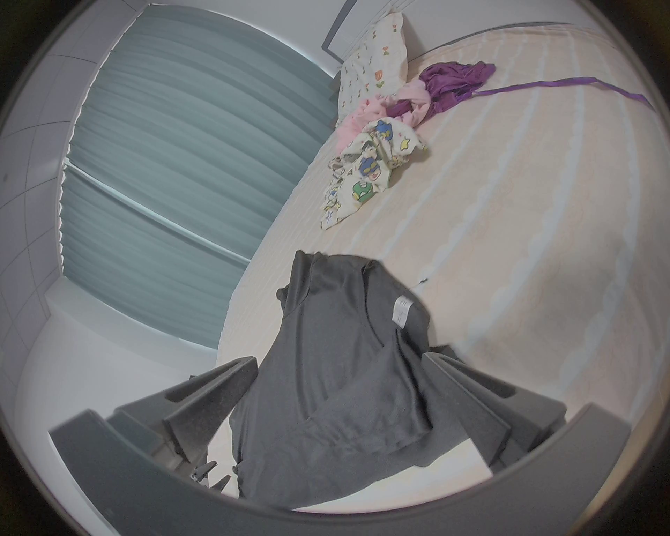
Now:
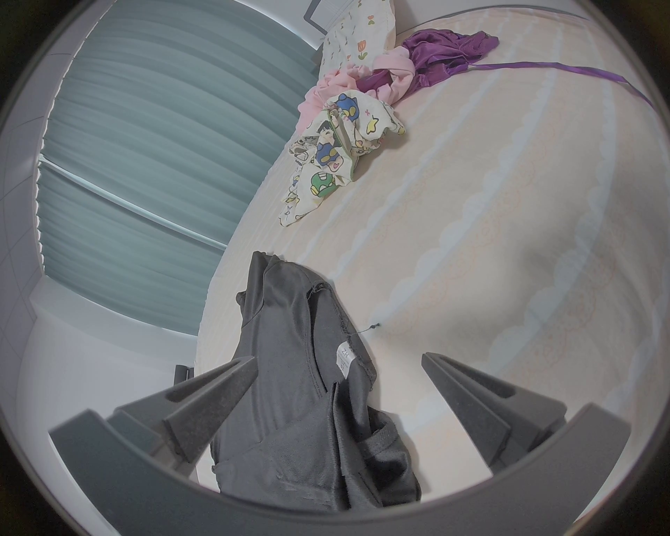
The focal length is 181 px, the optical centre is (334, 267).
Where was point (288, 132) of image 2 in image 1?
[309, 154]
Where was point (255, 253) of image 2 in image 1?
[298, 252]
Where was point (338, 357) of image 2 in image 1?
[395, 310]
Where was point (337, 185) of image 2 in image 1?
[374, 192]
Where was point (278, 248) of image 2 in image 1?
[320, 247]
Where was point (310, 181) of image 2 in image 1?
[352, 189]
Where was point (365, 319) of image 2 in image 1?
[414, 278]
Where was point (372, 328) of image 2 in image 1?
[421, 283]
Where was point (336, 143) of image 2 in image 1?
[378, 157]
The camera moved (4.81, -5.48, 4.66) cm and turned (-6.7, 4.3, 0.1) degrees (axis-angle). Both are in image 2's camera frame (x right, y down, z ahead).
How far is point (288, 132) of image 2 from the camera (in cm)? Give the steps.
Match in image 1: (309, 154)
Lens distortion: too large to triangulate
Estimated depth ≈ 118.9 cm
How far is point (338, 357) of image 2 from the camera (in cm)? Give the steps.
Match in image 1: (395, 310)
Lens distortion: small
With the camera's turn undone = (395, 310) rotated by (6.7, -4.3, -0.1) degrees = (379, 287)
Shift in y = 287 - 357 = -70 px
Pixels from centre = 287 - 267 = 20 px
Depth = (focal length * move down - pixels from centre * move ahead) / shift = (181 * (-5.48) - 20 * 4.66) / (-70) = (-991.88 - 93.2) / (-70) = -1085.08 / (-70) = 15.5 cm
